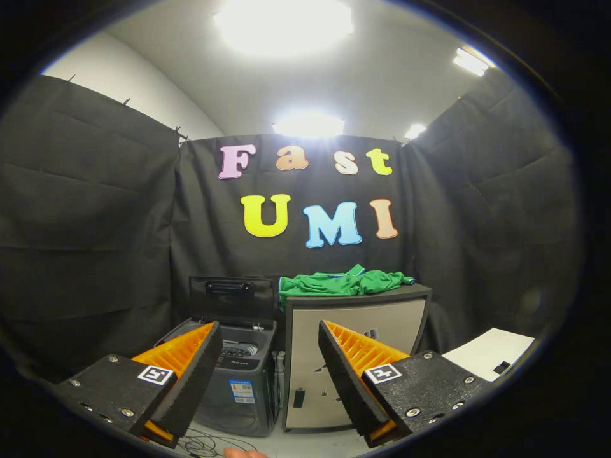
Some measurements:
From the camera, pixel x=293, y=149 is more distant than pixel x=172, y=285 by 0.4 metres.
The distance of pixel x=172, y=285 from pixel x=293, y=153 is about 1.4 metres.
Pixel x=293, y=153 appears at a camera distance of 1.5 metres.
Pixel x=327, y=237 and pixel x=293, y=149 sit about 0.8 metres from each other.
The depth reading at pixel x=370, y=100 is 2.4 metres.
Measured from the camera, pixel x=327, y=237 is 1.4 metres away.
